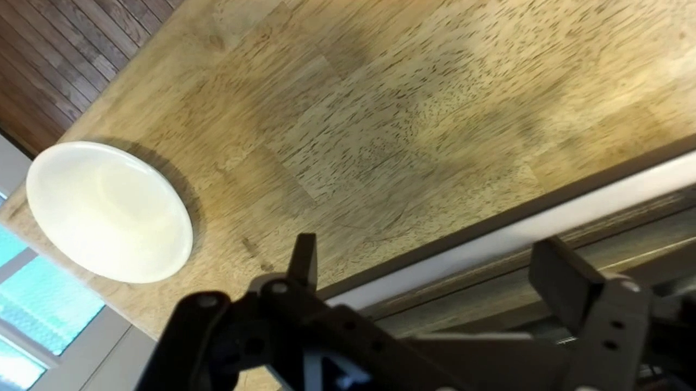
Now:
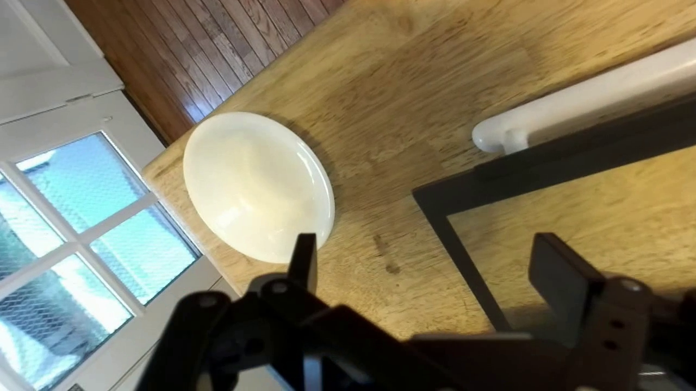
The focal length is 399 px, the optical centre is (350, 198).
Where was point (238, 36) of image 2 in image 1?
[120, 56]
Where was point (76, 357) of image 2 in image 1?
out of view
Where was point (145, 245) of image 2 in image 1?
[49, 291]
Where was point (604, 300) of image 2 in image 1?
on the gripper
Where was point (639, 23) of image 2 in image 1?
[403, 26]
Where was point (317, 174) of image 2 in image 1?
[165, 190]
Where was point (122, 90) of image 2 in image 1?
out of view
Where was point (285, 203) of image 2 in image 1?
[148, 223]
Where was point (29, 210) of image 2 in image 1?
out of view
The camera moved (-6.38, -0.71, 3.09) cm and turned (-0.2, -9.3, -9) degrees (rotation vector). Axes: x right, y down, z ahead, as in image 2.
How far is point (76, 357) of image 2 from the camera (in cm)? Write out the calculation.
In image 1: out of view, so can't triangulate
Depth by eye: about 108.0 cm
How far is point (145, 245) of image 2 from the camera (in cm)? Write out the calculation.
In image 1: (49, 291)
Lens distortion: small
With the camera's turn undone = (49, 291) rotated by (0.2, 9.3, 9) degrees = (131, 242)
Parallax in x = 131 - 145 = -14 px
Pixels from centre = 131 - 350 = -219 px
Depth = (focal length * move right - pixels from centre * move ahead) / parallax = (399 * (-6.38) - (-219) * 3.09) / (-14) = (-2545.62 - (-676.71)) / (-14) = -1868.91 / (-14) = 133.5 cm
